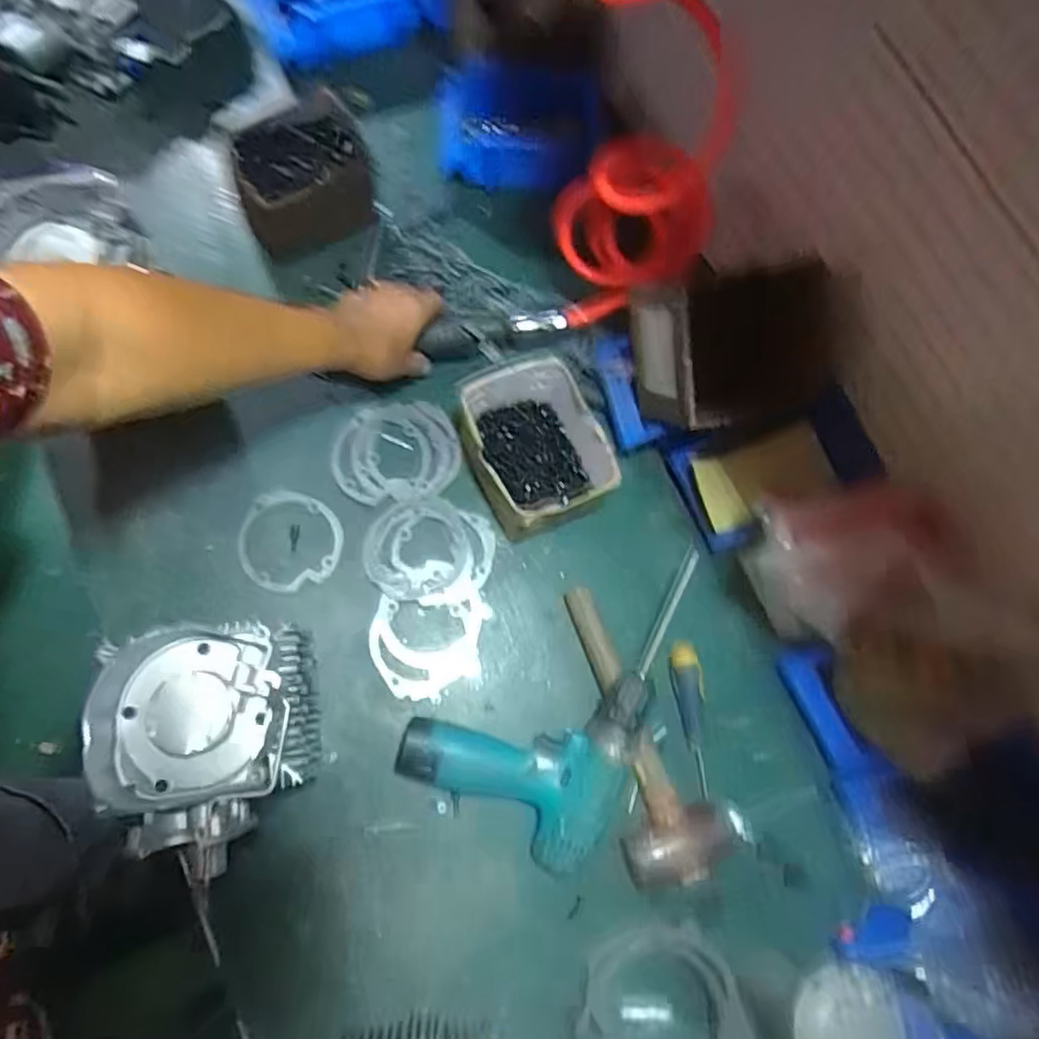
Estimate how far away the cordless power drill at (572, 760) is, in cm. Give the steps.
Opposite edges: (691, 550), (527, 806)
True span ~ 28.4 cm
Apparent span = sqrt((691 - 527)**2 + (806 - 550)**2) = 304 px
Focal length ~ 670 px
Depth = focal length * true span / apparent span = 670 * 28.4 / 304 = 62.6 cm
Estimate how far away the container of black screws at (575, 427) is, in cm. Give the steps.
Opposite edges: (486, 370), (562, 522)
True span ~ 16.8 cm
Apparent span = sqrt((562 - 486)**2 + (522 - 370)**2) = 170 px
Depth = focal length * true span / apparent span = 670 * 16.8 / 170 = 66.2 cm
